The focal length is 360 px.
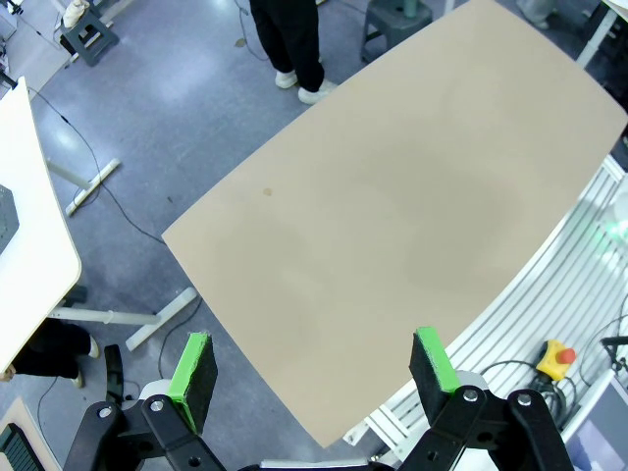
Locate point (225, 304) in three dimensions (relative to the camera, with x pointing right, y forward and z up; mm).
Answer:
(-186, 734, -134)

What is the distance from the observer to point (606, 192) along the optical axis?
78.7cm

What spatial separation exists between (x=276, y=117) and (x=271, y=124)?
0.161 ft

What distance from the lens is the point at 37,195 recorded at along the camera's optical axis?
902mm

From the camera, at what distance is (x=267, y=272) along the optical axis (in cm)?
73.7

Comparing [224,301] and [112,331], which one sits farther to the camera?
[112,331]

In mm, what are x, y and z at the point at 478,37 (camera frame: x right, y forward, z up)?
(464, 809, 572)

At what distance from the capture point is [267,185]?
0.784 m

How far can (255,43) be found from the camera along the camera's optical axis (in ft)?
6.589

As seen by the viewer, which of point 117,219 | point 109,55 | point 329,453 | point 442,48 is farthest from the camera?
point 109,55

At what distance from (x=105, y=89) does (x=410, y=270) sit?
2.560m

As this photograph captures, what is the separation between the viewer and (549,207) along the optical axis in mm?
678

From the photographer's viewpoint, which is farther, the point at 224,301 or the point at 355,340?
the point at 224,301

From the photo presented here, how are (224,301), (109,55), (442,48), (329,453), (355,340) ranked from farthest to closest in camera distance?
(109,55) > (329,453) > (442,48) > (224,301) > (355,340)

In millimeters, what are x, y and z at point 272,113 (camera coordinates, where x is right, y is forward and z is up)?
(-221, 1855, 702)

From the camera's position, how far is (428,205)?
2.365ft

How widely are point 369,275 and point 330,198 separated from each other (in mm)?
183

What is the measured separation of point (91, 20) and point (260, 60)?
1.523 m

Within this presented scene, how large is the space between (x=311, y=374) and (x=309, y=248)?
10.09 inches

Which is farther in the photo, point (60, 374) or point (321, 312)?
point (60, 374)

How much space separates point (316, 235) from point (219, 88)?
1.622 m

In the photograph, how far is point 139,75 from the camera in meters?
2.124

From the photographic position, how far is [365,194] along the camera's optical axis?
746 mm
